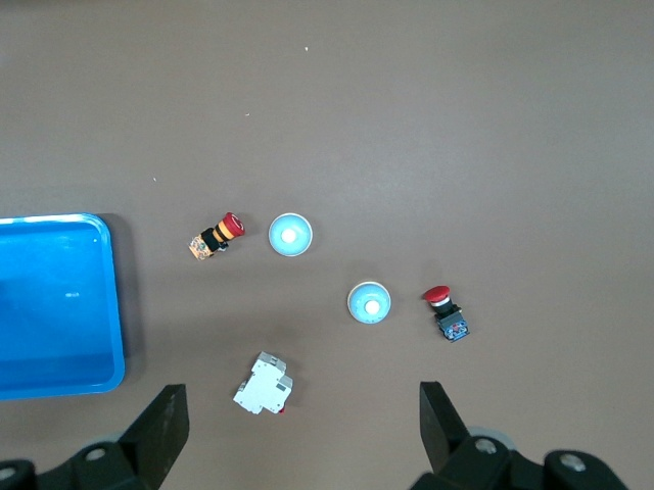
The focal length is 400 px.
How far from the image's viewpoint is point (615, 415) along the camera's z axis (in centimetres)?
61.9

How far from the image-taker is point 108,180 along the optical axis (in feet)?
1.900

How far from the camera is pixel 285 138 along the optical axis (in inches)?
22.78

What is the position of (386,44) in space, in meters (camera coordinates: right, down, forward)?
(0.083, -0.293, 0.570)

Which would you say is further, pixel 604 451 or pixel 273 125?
pixel 604 451

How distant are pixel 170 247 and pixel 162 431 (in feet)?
1.640

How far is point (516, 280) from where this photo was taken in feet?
1.967

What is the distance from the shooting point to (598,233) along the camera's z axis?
59.5 cm

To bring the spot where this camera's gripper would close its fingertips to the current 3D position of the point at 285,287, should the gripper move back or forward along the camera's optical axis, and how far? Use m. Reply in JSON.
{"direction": "forward", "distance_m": 0.432}

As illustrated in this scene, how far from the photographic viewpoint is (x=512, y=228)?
593 millimetres

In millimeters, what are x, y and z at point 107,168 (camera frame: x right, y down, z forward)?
(-326, -115, 578)

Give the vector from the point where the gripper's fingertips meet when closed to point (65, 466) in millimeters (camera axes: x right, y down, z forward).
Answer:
(-57, -3, -63)

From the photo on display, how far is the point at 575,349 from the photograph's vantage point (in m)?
0.609

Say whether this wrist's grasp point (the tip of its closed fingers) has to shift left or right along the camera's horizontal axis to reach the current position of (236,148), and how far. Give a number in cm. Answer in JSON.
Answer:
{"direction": "left", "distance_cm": 12.5}

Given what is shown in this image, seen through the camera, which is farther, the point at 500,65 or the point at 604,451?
the point at 604,451

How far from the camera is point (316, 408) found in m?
0.612

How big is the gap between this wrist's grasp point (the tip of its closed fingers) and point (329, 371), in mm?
463

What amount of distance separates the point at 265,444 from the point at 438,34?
673 millimetres

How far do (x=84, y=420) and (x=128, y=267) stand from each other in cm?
25.1

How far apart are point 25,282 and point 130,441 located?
0.618 meters

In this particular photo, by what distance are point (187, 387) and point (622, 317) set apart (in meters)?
0.681

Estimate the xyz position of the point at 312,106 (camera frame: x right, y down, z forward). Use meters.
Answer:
(-0.025, -0.204, 0.575)

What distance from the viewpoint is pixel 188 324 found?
0.598 meters

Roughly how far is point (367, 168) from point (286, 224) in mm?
145
